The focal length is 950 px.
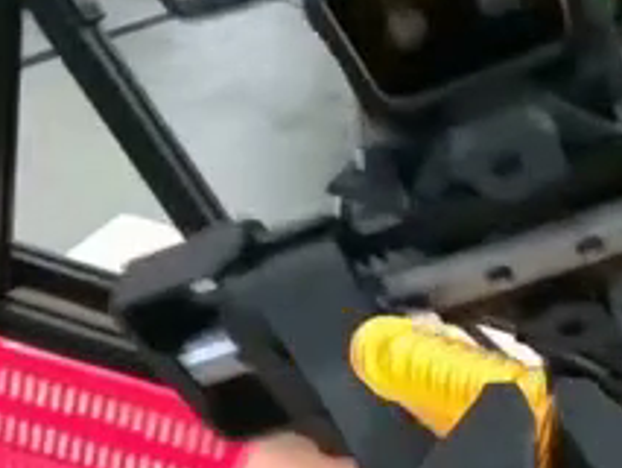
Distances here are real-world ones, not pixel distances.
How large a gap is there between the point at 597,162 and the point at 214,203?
1.111 ft

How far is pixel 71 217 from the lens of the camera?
241.9cm

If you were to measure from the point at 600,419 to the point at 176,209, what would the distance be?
438 millimetres

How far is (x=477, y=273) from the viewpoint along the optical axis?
0.677 feet

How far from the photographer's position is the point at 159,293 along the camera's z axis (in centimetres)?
21.2

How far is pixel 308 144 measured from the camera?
3122mm

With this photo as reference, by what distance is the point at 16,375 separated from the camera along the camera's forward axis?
483mm

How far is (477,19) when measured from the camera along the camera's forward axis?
7.30 inches

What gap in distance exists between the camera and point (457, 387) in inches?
4.57

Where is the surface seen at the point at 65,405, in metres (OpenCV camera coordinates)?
(-0.117, 0.084, 0.479)

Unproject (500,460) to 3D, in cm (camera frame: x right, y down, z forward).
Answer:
(1.6, 2.0, 8.0)

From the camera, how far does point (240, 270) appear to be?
0.209 metres

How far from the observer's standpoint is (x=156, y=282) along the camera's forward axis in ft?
0.702

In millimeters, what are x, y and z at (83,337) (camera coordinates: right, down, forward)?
(-130, 61, 574)
